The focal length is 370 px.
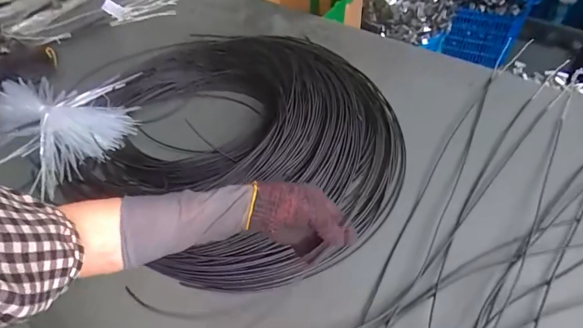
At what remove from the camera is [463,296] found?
53.2 cm

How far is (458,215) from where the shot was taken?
628mm

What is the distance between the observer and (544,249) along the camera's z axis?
0.57 meters

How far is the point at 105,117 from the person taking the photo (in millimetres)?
810

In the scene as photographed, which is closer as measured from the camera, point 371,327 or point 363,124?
point 371,327

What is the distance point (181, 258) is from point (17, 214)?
0.31 metres

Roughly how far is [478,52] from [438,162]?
1501 mm

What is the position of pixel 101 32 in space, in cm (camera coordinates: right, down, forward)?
(-57.8, -40.0, 112.2)

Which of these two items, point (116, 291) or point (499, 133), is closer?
point (116, 291)

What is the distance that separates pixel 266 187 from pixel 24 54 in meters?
1.00

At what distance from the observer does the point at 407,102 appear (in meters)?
0.98

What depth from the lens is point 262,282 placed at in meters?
0.57

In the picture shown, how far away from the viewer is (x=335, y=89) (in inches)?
30.02

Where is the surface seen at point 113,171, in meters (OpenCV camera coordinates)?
(-0.358, 0.015, 0.741)

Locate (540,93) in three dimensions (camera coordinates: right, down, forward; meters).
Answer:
(0.542, -0.153, 0.803)

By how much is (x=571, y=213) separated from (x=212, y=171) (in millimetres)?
617

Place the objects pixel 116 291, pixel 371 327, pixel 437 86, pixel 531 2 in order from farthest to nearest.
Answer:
pixel 531 2 → pixel 437 86 → pixel 116 291 → pixel 371 327

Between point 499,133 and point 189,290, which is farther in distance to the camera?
point 499,133

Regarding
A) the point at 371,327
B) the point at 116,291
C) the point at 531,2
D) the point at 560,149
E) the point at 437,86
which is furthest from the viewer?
the point at 531,2

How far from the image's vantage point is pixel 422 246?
594 mm

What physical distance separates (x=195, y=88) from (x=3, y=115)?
438mm

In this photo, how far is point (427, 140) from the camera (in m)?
1.00

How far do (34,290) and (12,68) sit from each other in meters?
1.01
